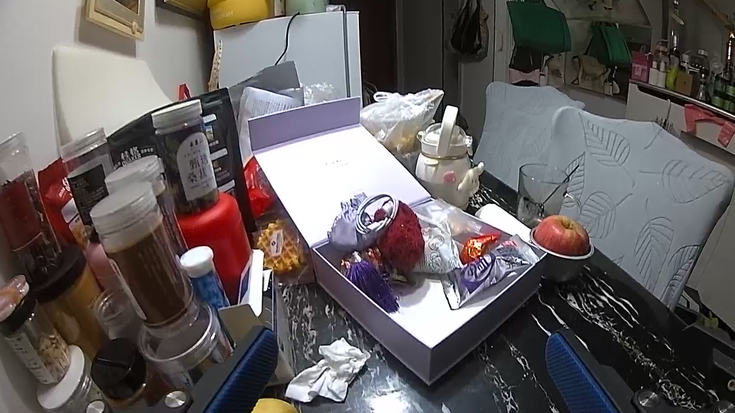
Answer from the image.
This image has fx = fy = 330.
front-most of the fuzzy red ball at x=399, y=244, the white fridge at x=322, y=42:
The fuzzy red ball
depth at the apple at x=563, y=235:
0.40 m
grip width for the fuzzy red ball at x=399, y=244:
0.05 m
